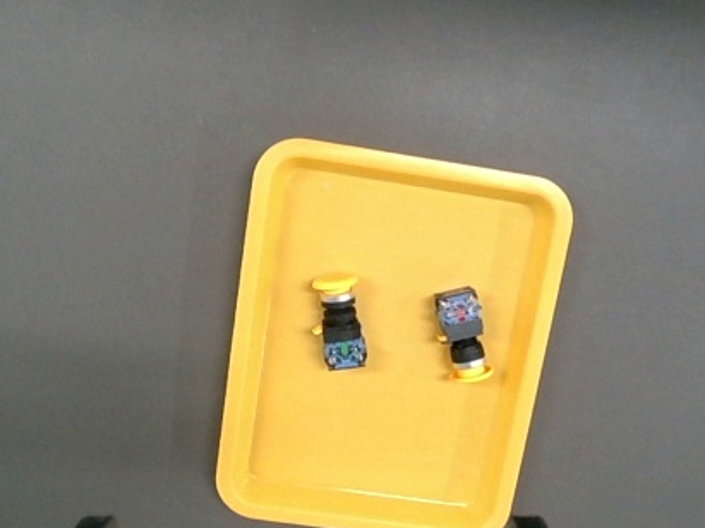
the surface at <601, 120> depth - 57 centimeters
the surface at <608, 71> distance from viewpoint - 56 centimeters
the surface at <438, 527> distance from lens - 59 centimeters
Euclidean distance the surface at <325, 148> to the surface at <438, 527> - 35 centimeters
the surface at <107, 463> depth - 60 centimeters
